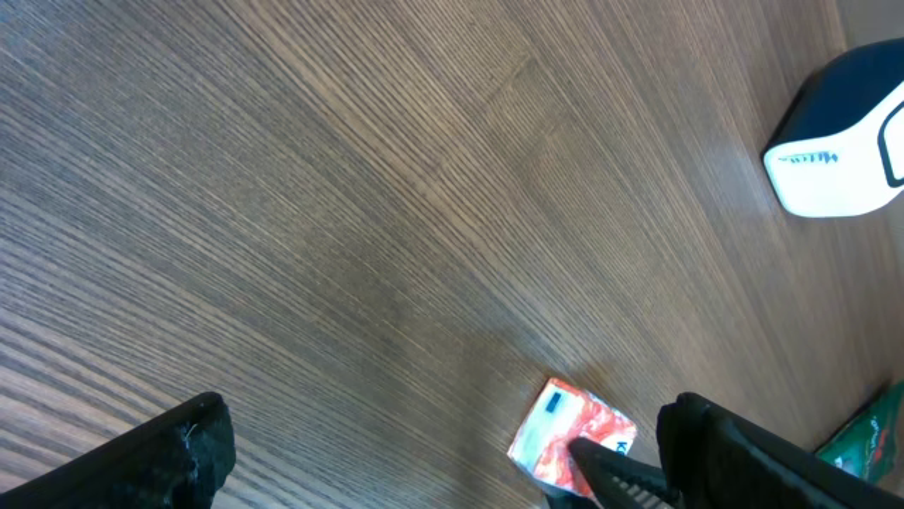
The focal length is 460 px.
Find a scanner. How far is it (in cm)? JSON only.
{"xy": [841, 135], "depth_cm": 31.0}
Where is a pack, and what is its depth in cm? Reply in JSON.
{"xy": [554, 423], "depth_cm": 27.3}
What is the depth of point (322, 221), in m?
0.19
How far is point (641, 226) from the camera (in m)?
0.30
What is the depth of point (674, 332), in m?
0.34
